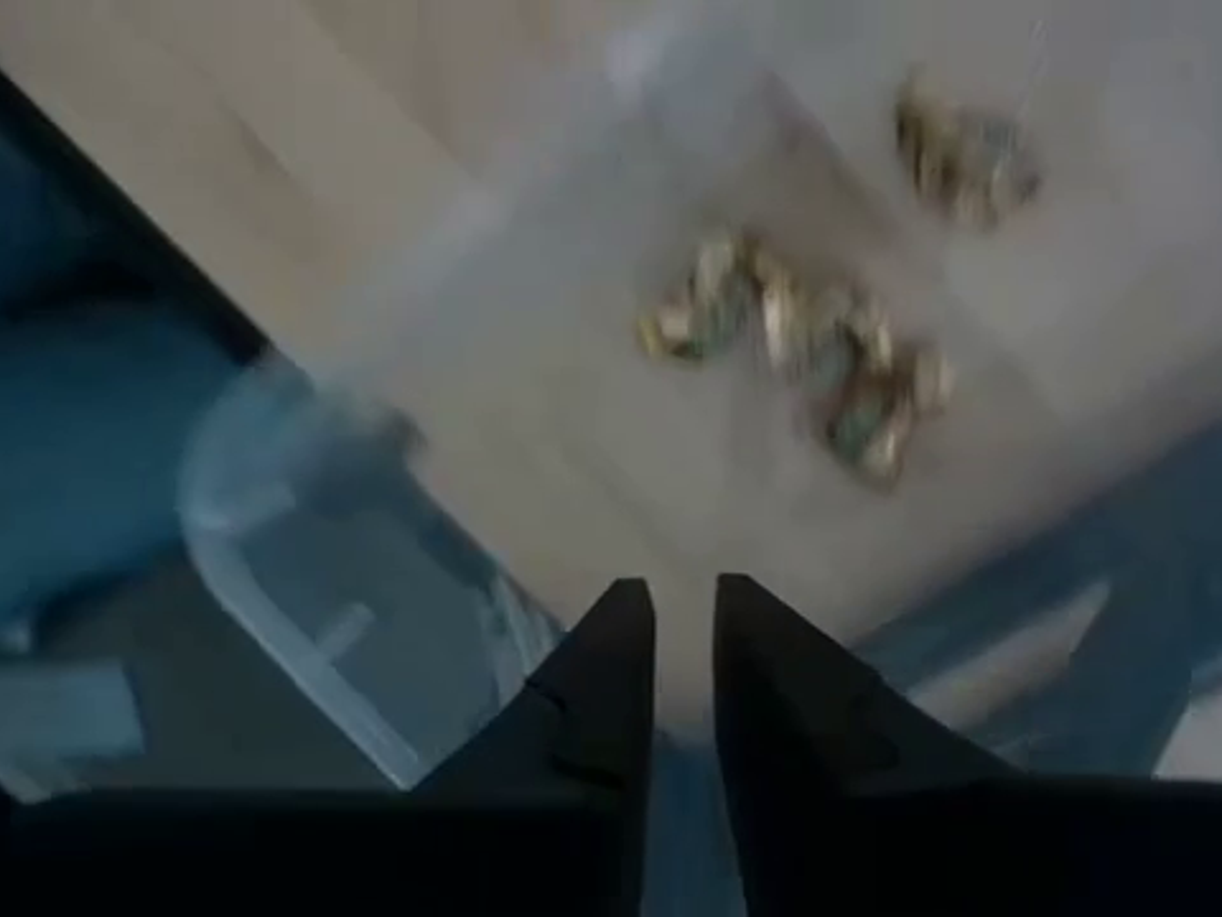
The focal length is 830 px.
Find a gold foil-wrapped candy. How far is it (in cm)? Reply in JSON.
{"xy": [963, 143], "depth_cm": 24.4}
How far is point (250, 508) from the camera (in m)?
0.35
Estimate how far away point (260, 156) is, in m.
0.30
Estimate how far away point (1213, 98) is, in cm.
22.6
